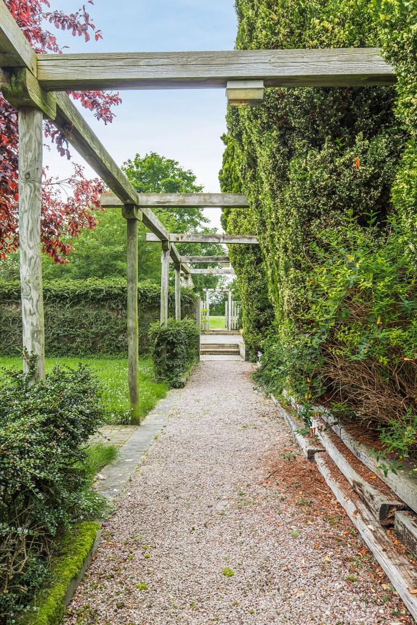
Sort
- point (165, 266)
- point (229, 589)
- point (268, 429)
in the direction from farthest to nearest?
point (165, 266) → point (268, 429) → point (229, 589)

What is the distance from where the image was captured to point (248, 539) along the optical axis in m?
2.71

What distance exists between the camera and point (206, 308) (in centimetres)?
2053

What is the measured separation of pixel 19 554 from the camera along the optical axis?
6.15 feet

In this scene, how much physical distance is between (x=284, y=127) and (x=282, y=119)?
0.27 feet

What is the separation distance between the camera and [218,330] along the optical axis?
66.3 feet

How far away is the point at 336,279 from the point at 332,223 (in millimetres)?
1132

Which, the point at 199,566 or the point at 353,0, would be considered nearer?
the point at 199,566

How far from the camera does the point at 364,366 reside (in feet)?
8.75

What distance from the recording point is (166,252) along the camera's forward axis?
8.85m

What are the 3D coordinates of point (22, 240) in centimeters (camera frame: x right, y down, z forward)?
(-115, -45, 252)

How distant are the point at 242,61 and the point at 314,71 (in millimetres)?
487

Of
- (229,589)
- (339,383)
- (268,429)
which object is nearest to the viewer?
(229,589)

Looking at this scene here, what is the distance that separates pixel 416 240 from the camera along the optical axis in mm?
2049

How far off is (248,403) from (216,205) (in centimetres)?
327

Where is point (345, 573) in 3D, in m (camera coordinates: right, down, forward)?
(0.77, 1.46, 2.28)

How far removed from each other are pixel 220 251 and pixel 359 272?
2536 centimetres

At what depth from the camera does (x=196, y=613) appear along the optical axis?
2.01 m

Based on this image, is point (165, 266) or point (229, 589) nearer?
point (229, 589)

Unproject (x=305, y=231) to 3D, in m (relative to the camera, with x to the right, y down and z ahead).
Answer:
(0.89, -0.75, 3.74)

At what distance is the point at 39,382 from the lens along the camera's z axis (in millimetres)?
2416

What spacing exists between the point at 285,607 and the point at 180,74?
3192 mm

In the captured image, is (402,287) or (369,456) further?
(369,456)
